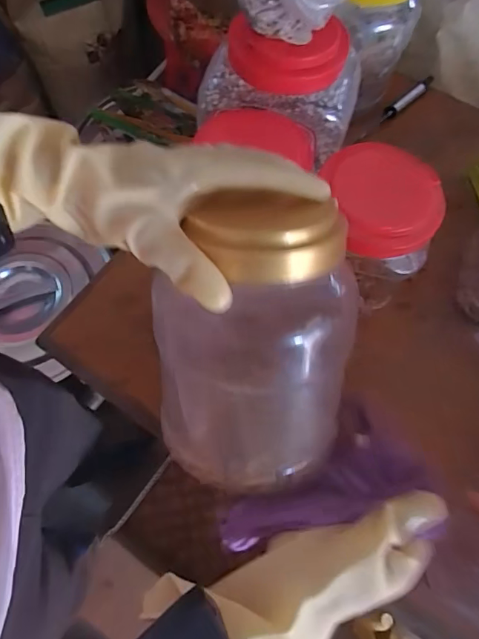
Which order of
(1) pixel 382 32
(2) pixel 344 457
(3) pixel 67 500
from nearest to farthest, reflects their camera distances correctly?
1. (2) pixel 344 457
2. (1) pixel 382 32
3. (3) pixel 67 500

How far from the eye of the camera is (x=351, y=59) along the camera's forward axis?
51.8cm

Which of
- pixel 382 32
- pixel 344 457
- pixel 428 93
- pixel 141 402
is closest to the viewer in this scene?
pixel 344 457

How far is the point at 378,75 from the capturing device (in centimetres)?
57.6

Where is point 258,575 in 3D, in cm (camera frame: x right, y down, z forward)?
(1.2, 17.2, 31.6)

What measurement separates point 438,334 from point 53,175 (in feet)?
1.446

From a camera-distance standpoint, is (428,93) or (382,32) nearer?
(382,32)

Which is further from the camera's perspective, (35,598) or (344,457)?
(35,598)

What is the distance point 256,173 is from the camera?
0.915 ft

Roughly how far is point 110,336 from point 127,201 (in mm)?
260

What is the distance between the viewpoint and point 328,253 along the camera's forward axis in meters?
0.272

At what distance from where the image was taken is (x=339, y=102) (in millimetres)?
507

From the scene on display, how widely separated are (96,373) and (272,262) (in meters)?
0.300

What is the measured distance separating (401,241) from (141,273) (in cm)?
27.0

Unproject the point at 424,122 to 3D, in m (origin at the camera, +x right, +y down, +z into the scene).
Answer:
(0.267, -0.286, 0.647)

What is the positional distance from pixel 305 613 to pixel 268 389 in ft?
0.447

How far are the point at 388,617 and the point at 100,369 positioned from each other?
1.942 feet

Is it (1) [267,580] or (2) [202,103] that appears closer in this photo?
(1) [267,580]

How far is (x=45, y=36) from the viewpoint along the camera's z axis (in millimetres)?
1188

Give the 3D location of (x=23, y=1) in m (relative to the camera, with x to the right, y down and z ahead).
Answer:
(-0.579, -0.853, 1.118)

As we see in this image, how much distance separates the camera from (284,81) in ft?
1.379

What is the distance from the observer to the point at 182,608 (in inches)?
10.31

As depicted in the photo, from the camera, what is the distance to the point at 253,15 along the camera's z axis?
0.391 metres
